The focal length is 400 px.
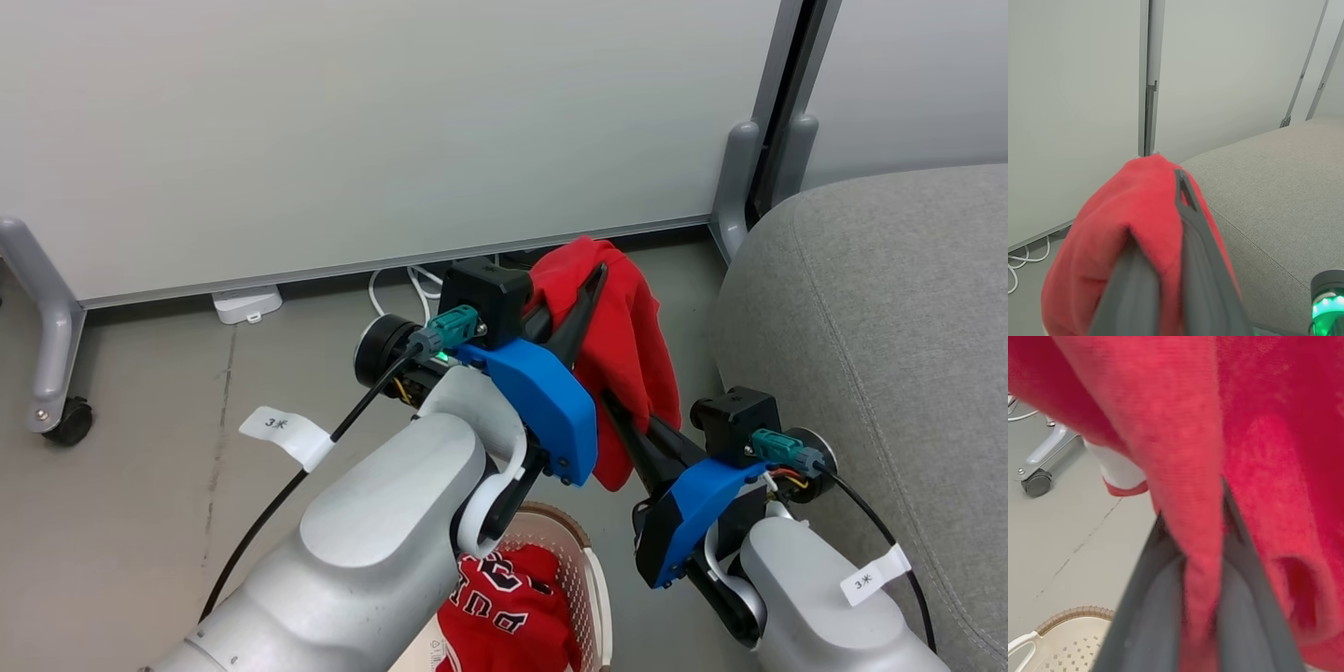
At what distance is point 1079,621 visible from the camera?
484 mm

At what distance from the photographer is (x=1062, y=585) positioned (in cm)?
70.6

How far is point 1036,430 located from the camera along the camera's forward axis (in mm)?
1110

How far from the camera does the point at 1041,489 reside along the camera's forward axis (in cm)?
88.8

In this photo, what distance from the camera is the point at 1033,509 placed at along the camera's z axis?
0.867 metres

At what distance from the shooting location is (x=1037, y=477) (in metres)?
0.873

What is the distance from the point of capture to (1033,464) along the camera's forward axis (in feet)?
2.855

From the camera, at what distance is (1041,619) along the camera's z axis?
0.665 m

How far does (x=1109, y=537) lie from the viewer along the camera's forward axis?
2.537 feet
